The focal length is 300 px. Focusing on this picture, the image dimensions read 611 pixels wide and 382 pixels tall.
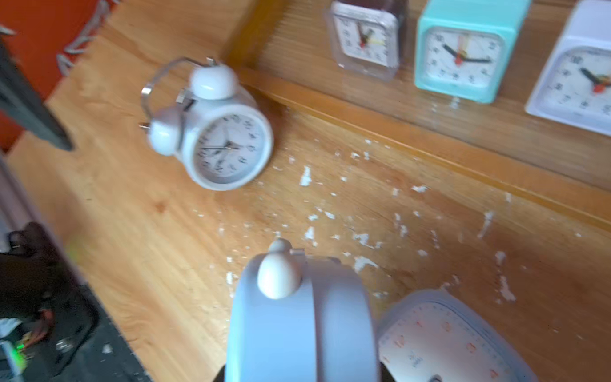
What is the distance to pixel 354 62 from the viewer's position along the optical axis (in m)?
0.278

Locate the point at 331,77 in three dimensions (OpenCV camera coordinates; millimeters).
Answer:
(26, -108, 315)

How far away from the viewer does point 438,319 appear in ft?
0.622

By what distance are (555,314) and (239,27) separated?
0.364m

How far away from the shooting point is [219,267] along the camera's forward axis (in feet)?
0.940

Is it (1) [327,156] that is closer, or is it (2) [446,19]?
(2) [446,19]

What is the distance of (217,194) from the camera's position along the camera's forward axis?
318 millimetres

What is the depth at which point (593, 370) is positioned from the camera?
0.177 metres

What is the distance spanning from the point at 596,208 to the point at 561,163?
0.044 m

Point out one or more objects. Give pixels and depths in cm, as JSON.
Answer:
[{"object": "bell clock", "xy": [217, 138], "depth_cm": 26.1}]

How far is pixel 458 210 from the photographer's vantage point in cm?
23.4

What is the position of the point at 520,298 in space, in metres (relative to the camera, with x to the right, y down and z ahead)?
(0.147, 0.069, 0.201)

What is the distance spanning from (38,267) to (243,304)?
396mm

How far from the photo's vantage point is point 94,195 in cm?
38.4

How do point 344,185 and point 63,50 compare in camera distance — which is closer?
point 344,185

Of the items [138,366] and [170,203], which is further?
[170,203]

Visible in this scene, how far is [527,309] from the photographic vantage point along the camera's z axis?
0.649 ft

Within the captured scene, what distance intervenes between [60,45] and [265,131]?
50.7cm
